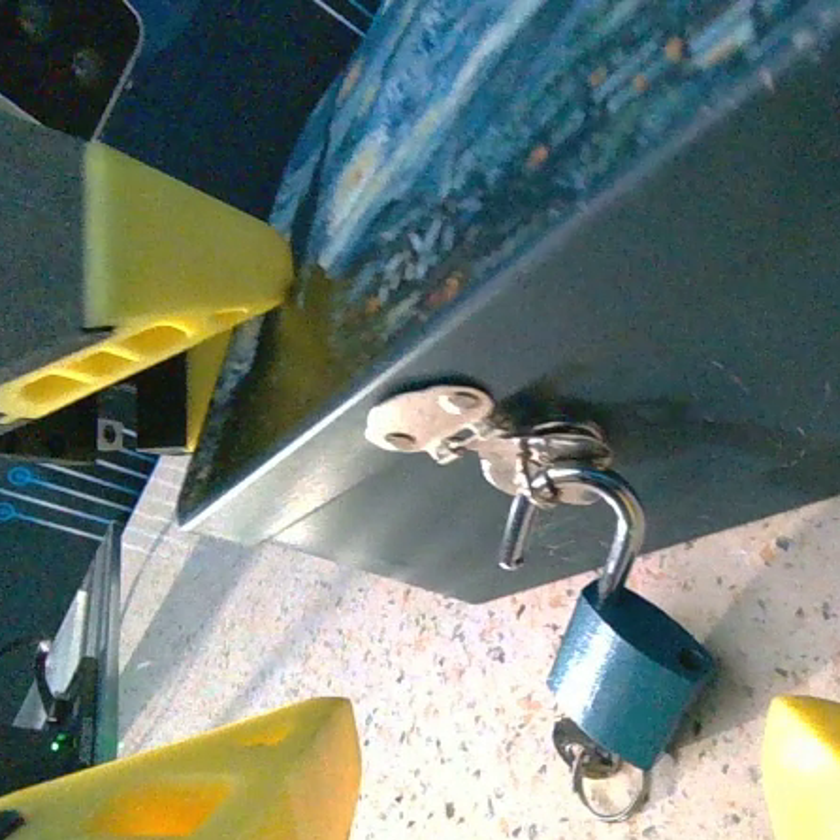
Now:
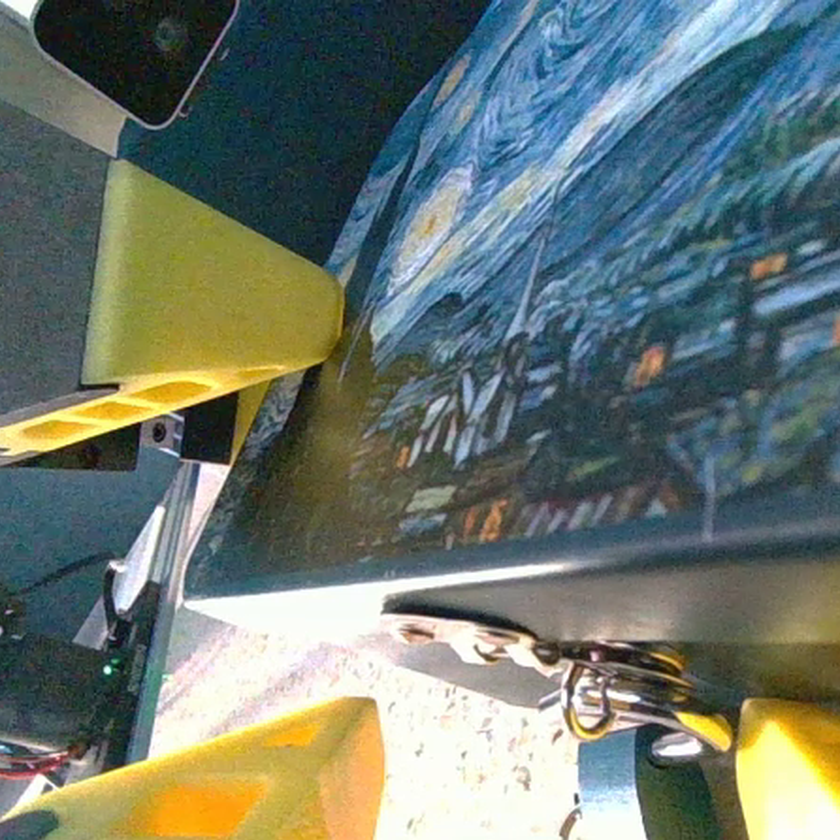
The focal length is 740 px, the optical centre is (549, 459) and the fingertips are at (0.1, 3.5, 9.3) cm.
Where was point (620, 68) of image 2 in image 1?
[494, 21]
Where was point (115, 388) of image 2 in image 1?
[110, 332]
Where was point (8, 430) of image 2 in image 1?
[10, 387]
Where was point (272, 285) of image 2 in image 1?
[231, 238]
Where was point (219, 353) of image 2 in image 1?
[195, 296]
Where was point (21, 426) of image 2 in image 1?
[22, 382]
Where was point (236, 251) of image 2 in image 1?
[198, 211]
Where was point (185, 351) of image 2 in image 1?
[167, 295]
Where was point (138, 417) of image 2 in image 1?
[120, 372]
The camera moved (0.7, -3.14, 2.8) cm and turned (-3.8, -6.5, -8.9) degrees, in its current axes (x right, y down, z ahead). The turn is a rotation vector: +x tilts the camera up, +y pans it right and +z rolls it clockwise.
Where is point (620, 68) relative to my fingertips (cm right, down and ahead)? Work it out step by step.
In image 1: (494, 21)
Lens distortion: small
Corrected for the turn = (494, 21) rotated by (3.8, 6.5, 8.9) degrees = (653, -46)
Parallax in y = -46 - 68 = -114 px
Pixels from centre = -46 - 459 = -505 px
Depth = (focal length * move down - pixels from centre * move ahead) / parallax = (740 * (-3.14) - (-505) * 2.8) / (-114) = (-2323.6 - (-1414)) / (-114) = -909.6 / (-114) = 8.0 cm
Right of the camera = (x - centre x) * depth / focal length = (620 - 549) * 8.0 / 740 = 0.8 cm
Down from the camera = (y - centre y) * depth / focal length = (68 - 459) * 8.0 / 740 = -4.2 cm
From the fingertips = (right, down, depth) - fingertips = (0.8, -4.2, 8.0) - (0.1, 3.5, 9.3) = (0.7, -7.7, -1.3) cm
Would closing now pinch that exact spot? no
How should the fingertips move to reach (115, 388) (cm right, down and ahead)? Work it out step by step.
In image 1: (110, 332)
Lens distortion: small
Corrected for the turn = (110, 332) rotated by (3.8, 6.5, 8.9) degrees = (238, 232)
Parallax in y = 232 - 388 = -156 px
Pixels from centre = 232 - 459 = -227 px
Depth = (focal length * move down - pixels from centre * move ahead) / parallax = (740 * (-3.14) - (-227) * 2.8) / (-156) = (-2323.6 - (-635.6)) / (-156) = -1688 / (-156) = 10.8 cm
Right of the camera = (x - centre x) * depth / focal length = (115 - 549) * 10.8 / 740 = -6.3 cm
Down from the camera = (y - centre y) * depth / focal length = (388 - 459) * 10.8 / 740 = -1.0 cm
From the fingertips = (right, down, depth) - fingertips = (-6.3, -1.0, 10.8) - (0.1, 3.5, 9.3) = (-6.4, -4.5, 1.5) cm
Would closing now pinch that exact spot? no
